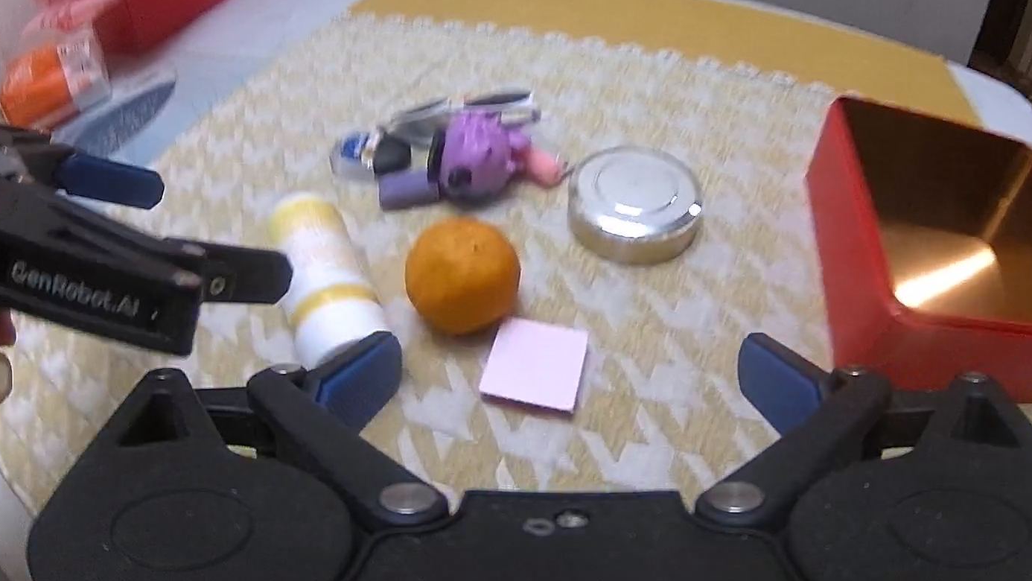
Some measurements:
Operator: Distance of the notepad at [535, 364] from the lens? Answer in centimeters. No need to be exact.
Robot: About 23 cm
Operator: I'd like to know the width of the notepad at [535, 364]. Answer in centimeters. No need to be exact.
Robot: About 4 cm
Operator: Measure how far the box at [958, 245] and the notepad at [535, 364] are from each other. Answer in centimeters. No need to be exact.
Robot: About 30 cm
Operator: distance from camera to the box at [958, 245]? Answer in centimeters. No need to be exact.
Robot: About 32 cm
